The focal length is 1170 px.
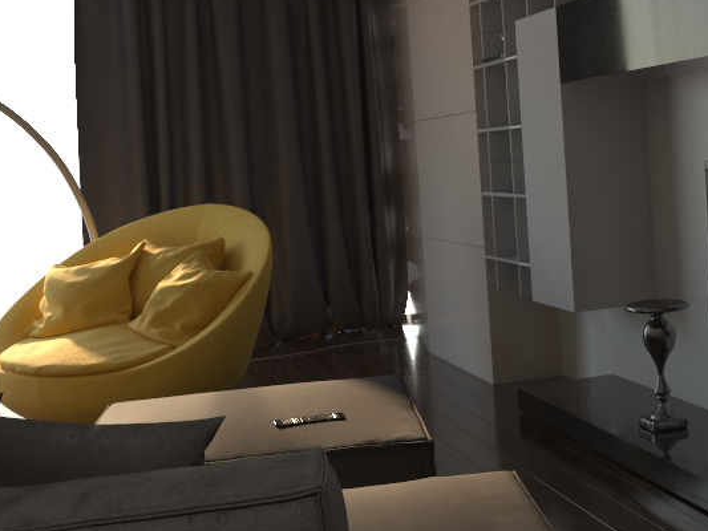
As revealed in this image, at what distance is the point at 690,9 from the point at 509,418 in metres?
2.22

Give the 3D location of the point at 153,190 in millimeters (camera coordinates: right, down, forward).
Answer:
(-1246, -484, 7678)

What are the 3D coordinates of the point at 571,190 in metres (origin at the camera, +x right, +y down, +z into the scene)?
(0.90, -0.31, 4.80)

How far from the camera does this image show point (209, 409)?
383cm

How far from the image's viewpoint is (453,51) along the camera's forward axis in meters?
6.13

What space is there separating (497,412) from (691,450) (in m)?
1.47

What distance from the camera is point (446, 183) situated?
6.46 metres

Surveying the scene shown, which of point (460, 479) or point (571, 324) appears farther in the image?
point (571, 324)

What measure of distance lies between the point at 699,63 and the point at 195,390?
270 centimetres

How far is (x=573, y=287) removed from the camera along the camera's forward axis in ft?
15.9

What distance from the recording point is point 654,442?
4.15 m

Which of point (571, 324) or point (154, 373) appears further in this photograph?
point (571, 324)

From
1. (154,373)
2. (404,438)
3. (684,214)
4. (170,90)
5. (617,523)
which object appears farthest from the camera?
(170,90)

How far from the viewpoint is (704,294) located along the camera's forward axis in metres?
4.49

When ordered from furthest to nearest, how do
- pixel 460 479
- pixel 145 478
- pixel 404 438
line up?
pixel 404 438 > pixel 460 479 > pixel 145 478

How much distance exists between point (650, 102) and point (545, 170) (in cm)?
55

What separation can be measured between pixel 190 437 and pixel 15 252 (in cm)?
575

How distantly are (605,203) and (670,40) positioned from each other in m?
1.16

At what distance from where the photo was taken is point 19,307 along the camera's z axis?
630 centimetres

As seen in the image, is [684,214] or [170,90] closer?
[684,214]

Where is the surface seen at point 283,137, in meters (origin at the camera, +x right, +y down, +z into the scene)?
(-0.45, -0.84, 7.77)

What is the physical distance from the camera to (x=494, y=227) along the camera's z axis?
575 centimetres

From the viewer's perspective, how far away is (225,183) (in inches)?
306
